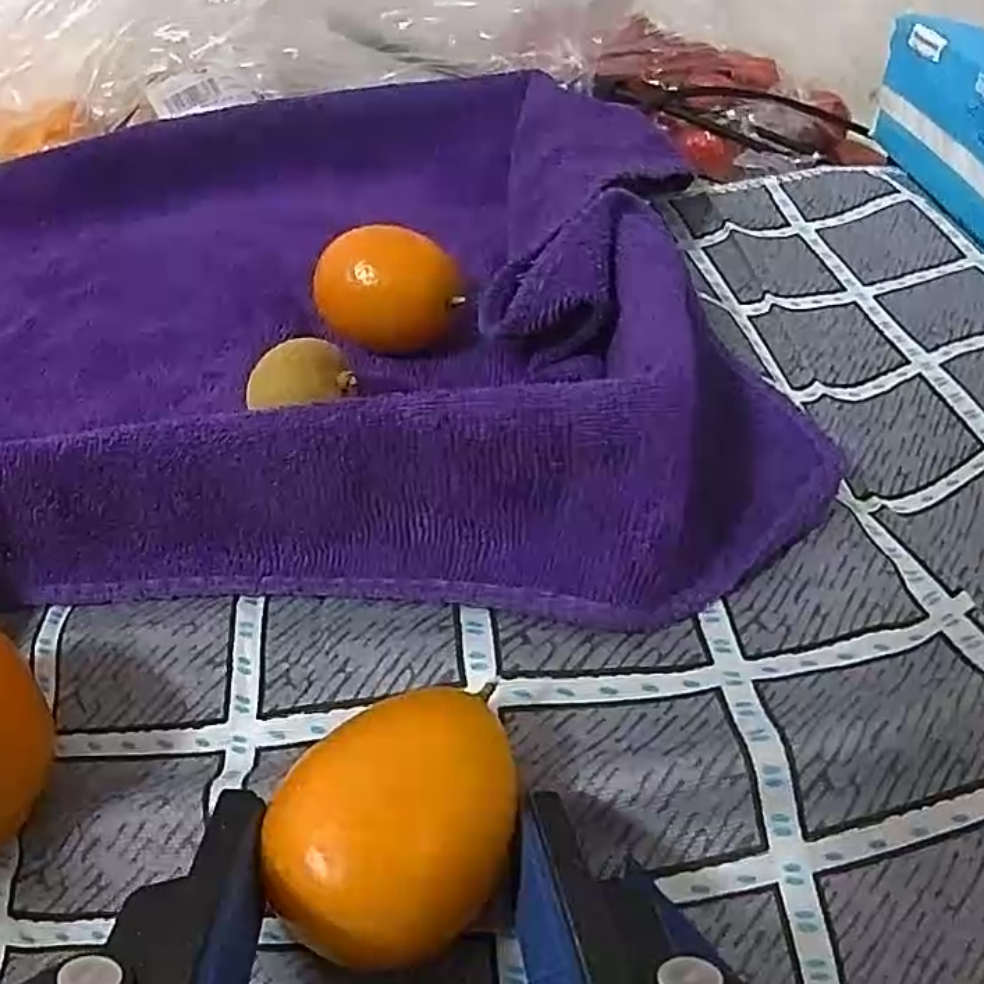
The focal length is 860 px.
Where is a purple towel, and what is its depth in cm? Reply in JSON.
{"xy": [36, 341], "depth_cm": 24.3}
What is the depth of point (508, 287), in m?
0.19
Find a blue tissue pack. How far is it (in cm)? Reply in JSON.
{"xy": [965, 127], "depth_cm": 19.2}
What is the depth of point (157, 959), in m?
0.08
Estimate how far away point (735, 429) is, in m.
0.15
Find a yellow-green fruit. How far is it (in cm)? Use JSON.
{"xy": [299, 372], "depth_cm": 17.5}
